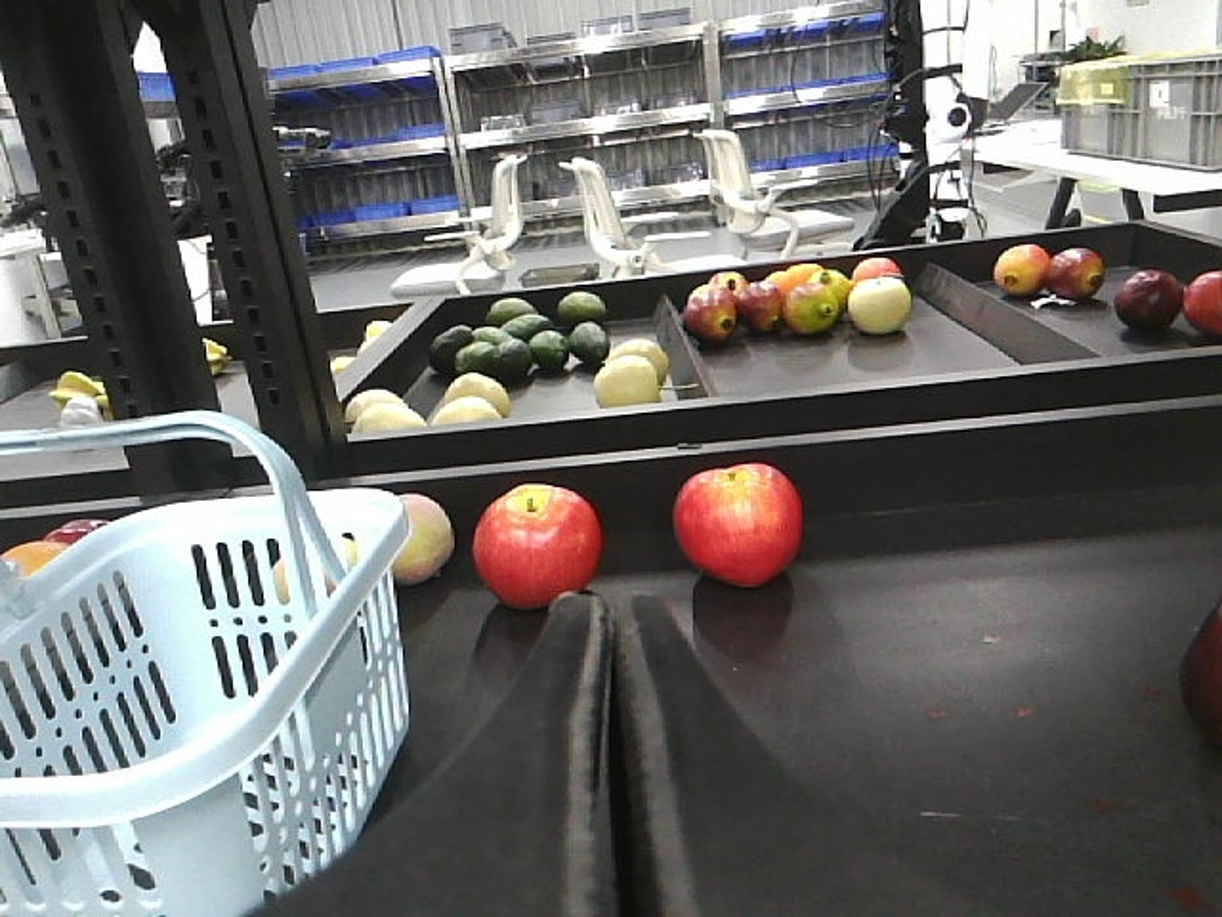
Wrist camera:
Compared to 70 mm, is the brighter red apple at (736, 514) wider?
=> Yes.
